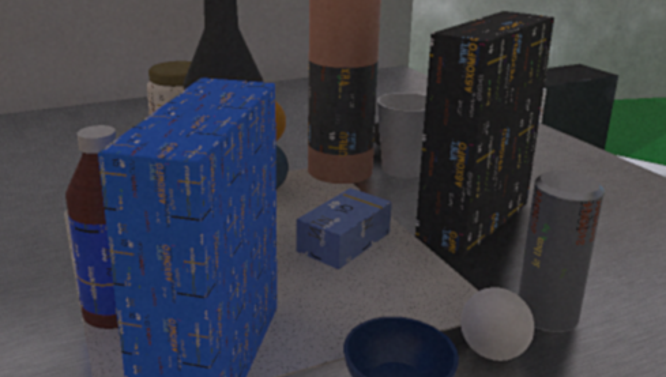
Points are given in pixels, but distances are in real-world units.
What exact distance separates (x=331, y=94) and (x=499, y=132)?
0.217 metres

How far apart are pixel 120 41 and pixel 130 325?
807 millimetres

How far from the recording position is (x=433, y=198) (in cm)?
69.0

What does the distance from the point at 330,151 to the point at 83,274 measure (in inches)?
14.63

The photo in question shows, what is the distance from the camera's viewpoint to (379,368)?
1.740 feet

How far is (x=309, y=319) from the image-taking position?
0.587 meters

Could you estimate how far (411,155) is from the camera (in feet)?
2.799

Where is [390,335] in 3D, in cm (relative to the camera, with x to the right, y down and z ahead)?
(4.6, 11.9, 54.4)

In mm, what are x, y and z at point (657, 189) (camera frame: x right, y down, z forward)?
(412, 0, 859)

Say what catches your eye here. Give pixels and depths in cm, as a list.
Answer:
- bowl (401, 359): 53.8 cm
- box (192, 253): 38.9 cm
- can (560, 248): 54.7 cm
- bottle (343, 66): 77.7 cm

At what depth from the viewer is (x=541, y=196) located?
544mm

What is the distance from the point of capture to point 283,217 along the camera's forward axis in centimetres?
75.8

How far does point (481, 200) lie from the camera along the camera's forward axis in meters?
0.688

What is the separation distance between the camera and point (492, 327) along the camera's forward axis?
52.2cm
